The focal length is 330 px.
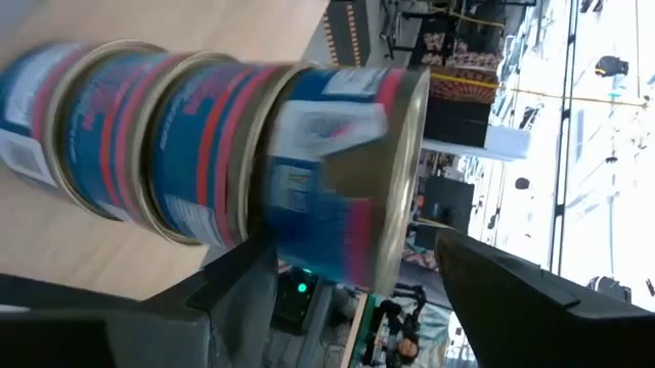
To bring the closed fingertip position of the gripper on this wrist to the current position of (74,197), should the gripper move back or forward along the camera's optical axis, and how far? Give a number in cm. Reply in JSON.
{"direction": "forward", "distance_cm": 2.5}

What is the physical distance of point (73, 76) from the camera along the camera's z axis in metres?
0.127

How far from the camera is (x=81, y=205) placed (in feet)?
0.445

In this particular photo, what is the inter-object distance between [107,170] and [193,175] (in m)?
0.037

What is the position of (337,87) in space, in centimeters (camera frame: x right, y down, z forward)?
(0.2, -3.1, 10.3)

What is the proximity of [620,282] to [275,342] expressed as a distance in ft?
10.646

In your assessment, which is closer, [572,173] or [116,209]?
[116,209]

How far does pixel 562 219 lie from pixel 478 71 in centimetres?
186.4

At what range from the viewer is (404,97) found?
0.314 feet

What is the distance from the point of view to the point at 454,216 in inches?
111.18

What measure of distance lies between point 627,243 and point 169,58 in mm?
4221

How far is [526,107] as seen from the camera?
413.0cm

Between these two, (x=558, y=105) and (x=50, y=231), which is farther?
(x=558, y=105)

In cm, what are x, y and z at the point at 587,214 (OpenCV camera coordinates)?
(268.0, 30.0, 340.4)

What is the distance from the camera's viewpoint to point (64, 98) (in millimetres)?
124

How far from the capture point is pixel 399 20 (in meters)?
4.107

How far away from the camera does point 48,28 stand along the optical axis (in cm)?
14.9

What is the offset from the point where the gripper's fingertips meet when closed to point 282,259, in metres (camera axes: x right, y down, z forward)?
(-0.027, 0.007, 0.005)

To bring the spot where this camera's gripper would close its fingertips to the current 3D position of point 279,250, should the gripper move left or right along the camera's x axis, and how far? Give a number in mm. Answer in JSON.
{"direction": "left", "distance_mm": 28}

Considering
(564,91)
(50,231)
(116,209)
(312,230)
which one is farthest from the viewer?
(564,91)

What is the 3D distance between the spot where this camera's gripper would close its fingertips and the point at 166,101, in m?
0.084

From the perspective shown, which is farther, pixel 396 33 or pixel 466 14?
pixel 396 33

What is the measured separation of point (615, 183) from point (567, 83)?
1280mm

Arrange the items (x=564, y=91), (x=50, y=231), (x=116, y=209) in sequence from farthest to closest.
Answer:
(x=564, y=91)
(x=50, y=231)
(x=116, y=209)

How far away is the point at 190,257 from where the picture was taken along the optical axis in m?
0.279

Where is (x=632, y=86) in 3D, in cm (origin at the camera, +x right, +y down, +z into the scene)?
(313.9, -103.3, 339.3)
